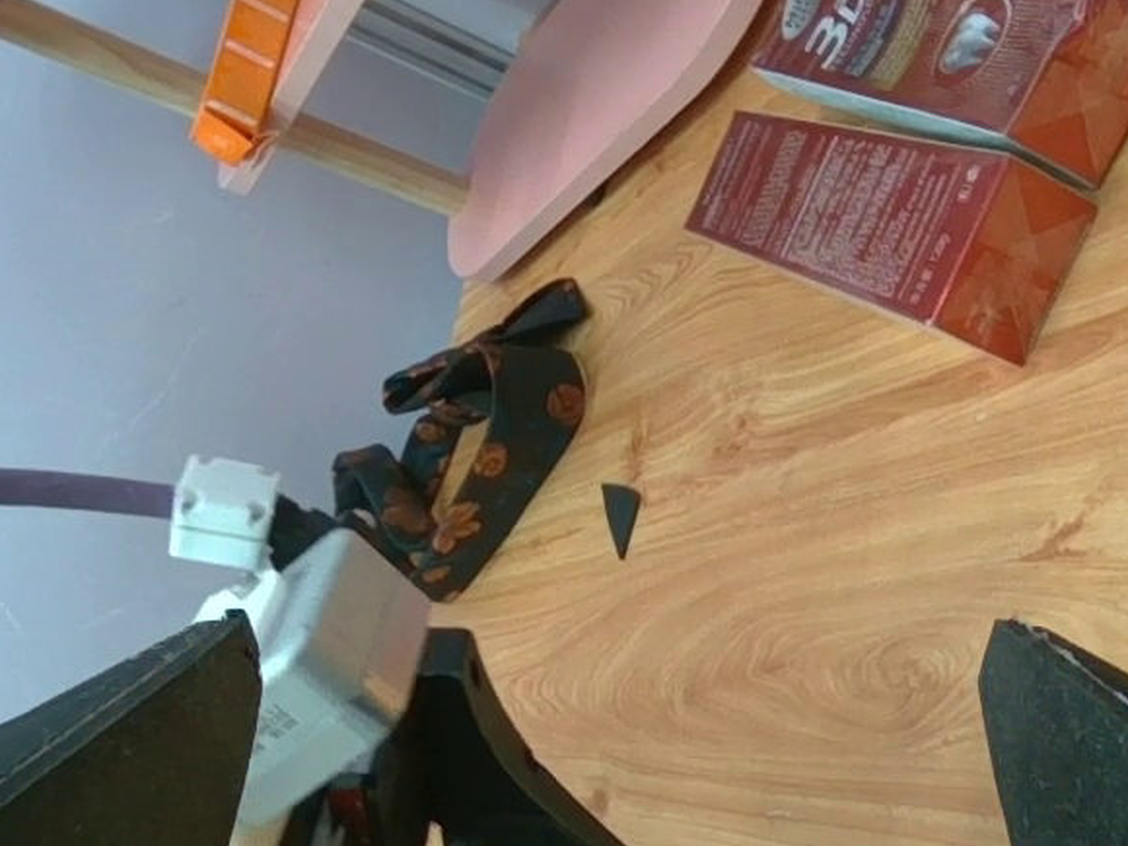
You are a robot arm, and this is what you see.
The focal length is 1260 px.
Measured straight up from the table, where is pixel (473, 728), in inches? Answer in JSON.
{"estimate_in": 6}
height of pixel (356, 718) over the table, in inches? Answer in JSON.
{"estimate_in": 8}
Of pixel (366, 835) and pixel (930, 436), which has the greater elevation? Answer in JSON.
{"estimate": "pixel (366, 835)"}
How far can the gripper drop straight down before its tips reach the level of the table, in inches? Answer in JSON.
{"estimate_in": 8}
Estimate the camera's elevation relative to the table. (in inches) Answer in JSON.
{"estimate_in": 11}
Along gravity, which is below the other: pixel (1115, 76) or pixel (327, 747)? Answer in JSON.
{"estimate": "pixel (1115, 76)"}
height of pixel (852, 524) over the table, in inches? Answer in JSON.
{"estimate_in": 0}
